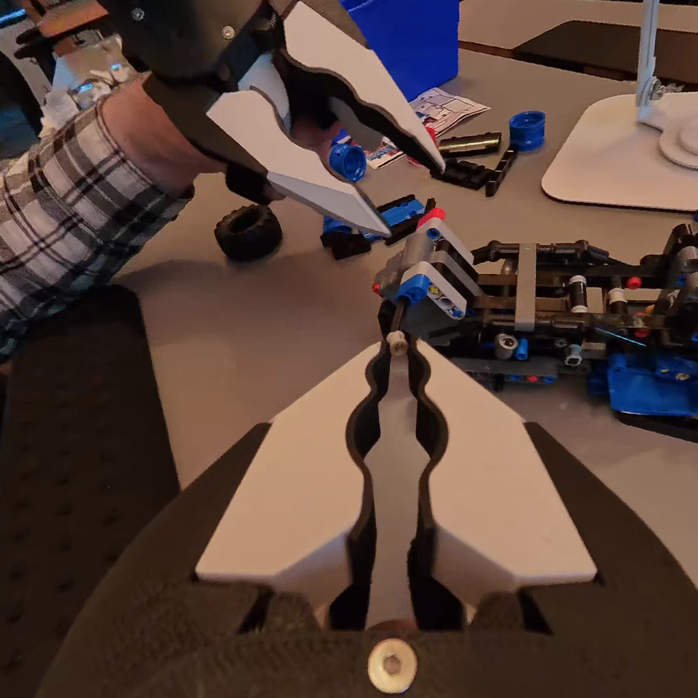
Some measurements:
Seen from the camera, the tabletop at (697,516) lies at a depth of 0.144 m.
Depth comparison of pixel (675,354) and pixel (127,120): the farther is pixel (127,120).
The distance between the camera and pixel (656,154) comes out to 0.298 m.
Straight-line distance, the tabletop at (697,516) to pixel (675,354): 0.068 m.
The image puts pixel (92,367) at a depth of 0.314 m.
